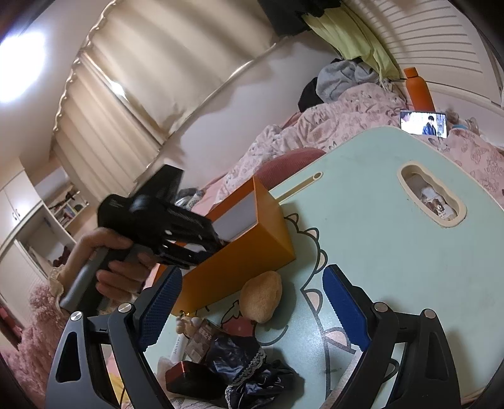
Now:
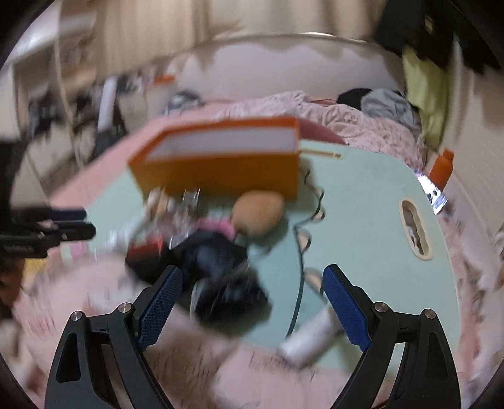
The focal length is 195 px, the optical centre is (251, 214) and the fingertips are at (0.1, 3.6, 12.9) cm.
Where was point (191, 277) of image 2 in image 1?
[222, 383]
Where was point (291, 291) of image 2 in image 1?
[317, 358]
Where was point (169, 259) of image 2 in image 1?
[203, 374]
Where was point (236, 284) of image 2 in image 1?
[257, 374]
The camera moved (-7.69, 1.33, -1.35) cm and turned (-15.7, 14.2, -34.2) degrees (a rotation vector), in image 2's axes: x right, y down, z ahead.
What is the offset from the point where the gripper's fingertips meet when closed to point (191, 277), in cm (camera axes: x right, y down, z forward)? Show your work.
Same point in image 1: (222, 383)
Lens distortion: too large to triangulate
Depth by eye ≈ 14.3 cm
Right of the camera ≈ -4.8 cm
Down from the camera ≈ 5.1 cm
Offset = (right, down, depth) − fingertips = (-4.8, 5.1, 14.3) − (0.1, 3.6, 12.9) = (-4.9, 1.5, 1.4) cm
Is that point where the fingertips would close? maybe
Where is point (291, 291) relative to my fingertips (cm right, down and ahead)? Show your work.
Same point in image 1: (317, 358)
Lens distortion: too large to triangulate
Depth by eye ≈ 15.8 cm
Right of the camera ≈ 3.5 cm
Down from the camera ≈ 6.7 cm
Offset = (right, down, depth) − fingertips = (3.5, 6.7, 15.8) − (0.1, 3.6, 12.9) = (3.4, 3.1, 2.9) cm
Is that point where the fingertips would close? no
